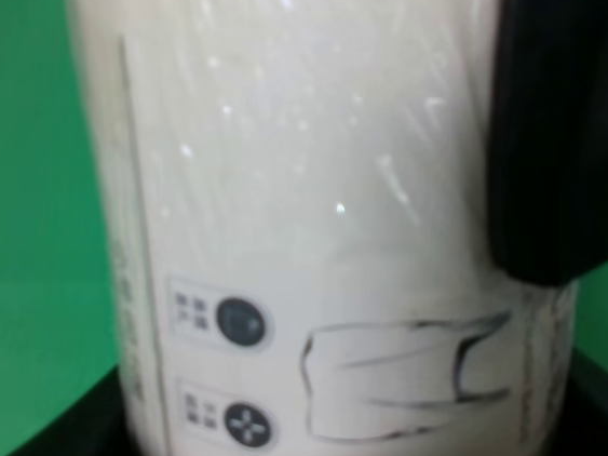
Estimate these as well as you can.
**Question:** How far into the scene is the spot at (94, 373), counting from the camera?
Options: 557 mm | 342 mm | 1476 mm | 907 mm
**Answer:** 342 mm

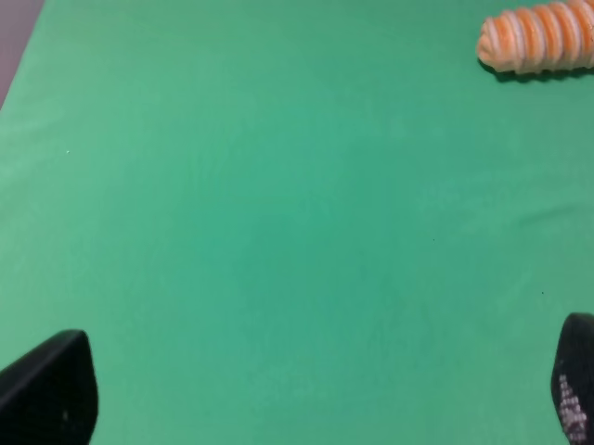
**Question:** How far into the scene is the spot at (55, 430), counting from the camera?
Options: 85 mm | 59 mm
**Answer:** 85 mm

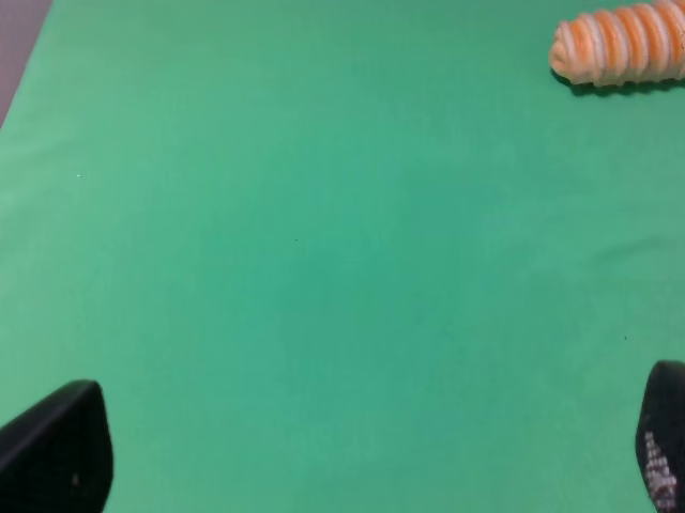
**Question:** How far into the scene is the spot at (163, 352), counting from the camera?
Options: 171 mm | 369 mm | 79 mm
**Answer:** 369 mm

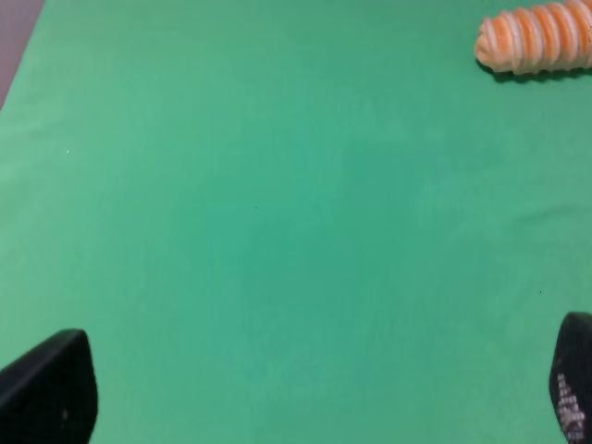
**Question:** How far into the scene is the spot at (101, 376), counting from the camera?
Options: 390 mm | 155 mm | 97 mm | 246 mm
**Answer:** 97 mm

